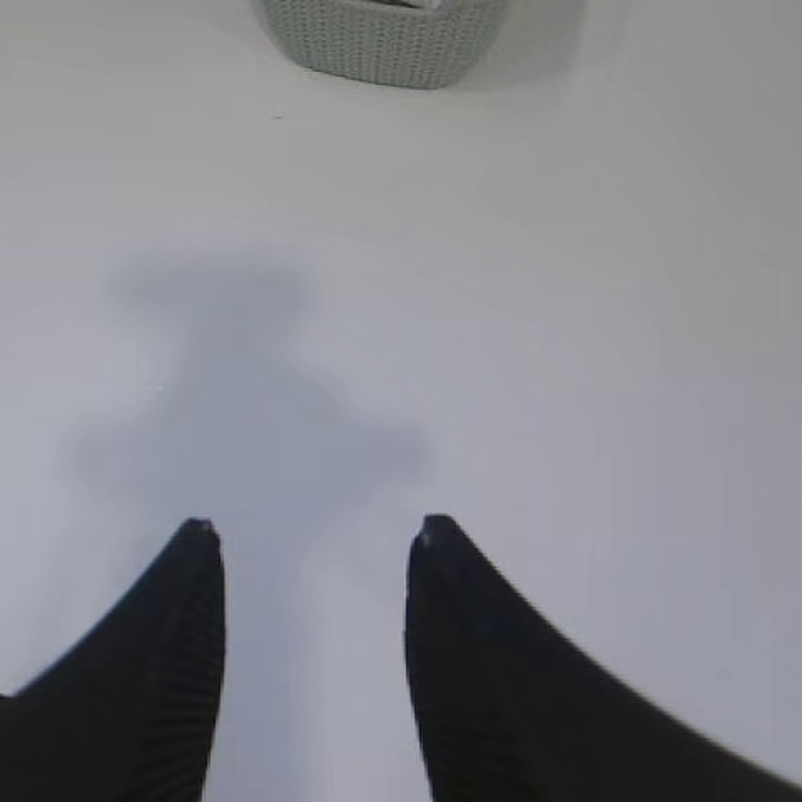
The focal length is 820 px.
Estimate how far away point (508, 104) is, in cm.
49.3
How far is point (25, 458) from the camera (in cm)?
42.0
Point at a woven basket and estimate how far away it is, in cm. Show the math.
Position in the image: (361, 40)
Opposite edges: (281, 44), (488, 44)
Span in the image = 488 - 281 = 207 px
Actual span ≈ 11.9 cm
Depth = focal length · actual span / span in the image = 820 · 11.9 / 207 = 47.1 cm
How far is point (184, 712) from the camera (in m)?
0.089
